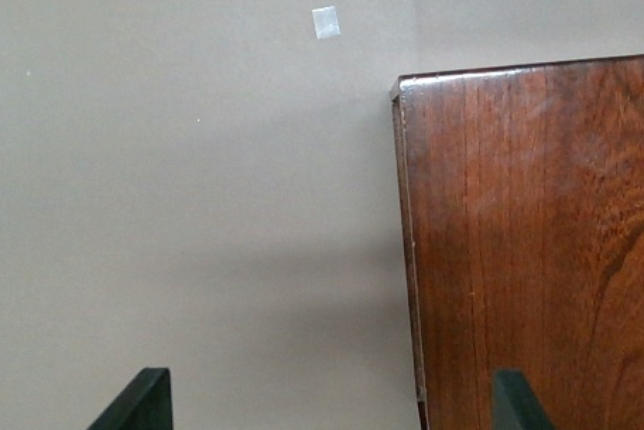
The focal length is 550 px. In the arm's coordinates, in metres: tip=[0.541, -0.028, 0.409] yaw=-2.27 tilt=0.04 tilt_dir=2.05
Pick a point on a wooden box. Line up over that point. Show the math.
Wooden box: pixel (602, 283)
Spot straight below the gripper: (364, 184)
Offset right in the picture ≈ 0.168 m
Offset up in the picture ≈ -0.041 m
Picture right, in the arm's axes = (cos(yaw), sin(yaw)) = (cos(-2.27), sin(-2.27)) = (-0.644, -0.765)
Picture up, in the arm's axes = (-sin(yaw), cos(yaw)) = (0.765, -0.644)
Move = offset right × picture right + offset up × picture up = 0.168 × (-0.644, -0.765) + (-0.041) × (0.765, -0.644) = (-0.140, -0.102) m
Target = tip + move = (0.541, -0.028) + (-0.140, -0.102) = (0.401, -0.130) m
Length of the move = √((-0.140)² + (-0.102)²) = 0.173 m
Already lined up (within 0.02 m)? 0.173 ≥ 0.02, so no
